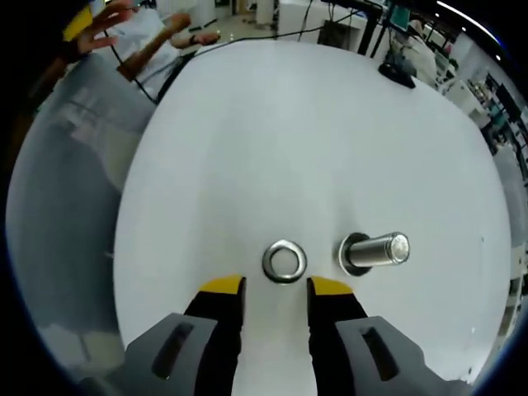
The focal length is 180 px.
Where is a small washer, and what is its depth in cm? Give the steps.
Location: (281, 245)
Edges: (262, 261), (306, 261)
Apparent span = 306 - 262 = 44 px
Real span ~ 3.5 cm
Depth = focal length * real span / apparent span = 180 * 3.5 / 44 = 14.3 cm
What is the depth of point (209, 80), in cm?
21.4
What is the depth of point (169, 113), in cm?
19.0
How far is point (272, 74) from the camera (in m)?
0.218
